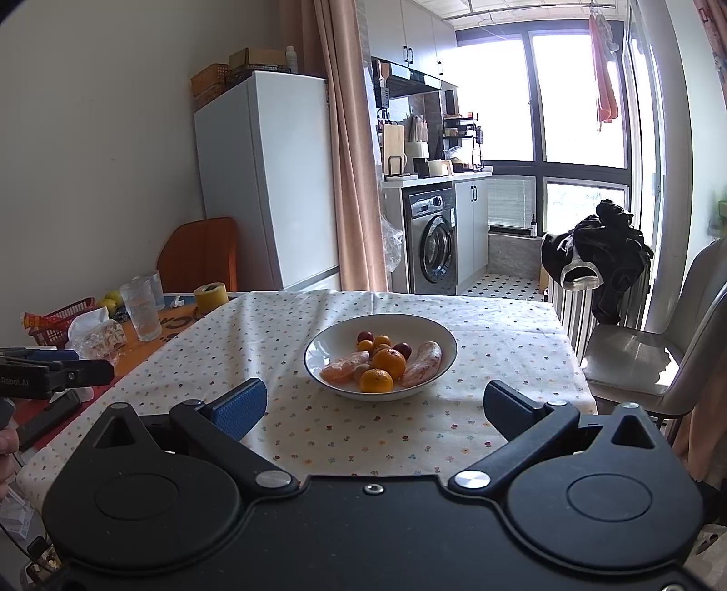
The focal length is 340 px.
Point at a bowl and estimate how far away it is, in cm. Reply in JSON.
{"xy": [331, 343], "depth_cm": 51.0}
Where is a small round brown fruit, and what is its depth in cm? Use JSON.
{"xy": [402, 348], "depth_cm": 47.4}
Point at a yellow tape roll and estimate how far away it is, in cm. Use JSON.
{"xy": [210, 296], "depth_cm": 72.9}
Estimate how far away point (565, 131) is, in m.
2.19
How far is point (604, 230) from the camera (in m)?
1.03
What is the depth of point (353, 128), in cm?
136.3
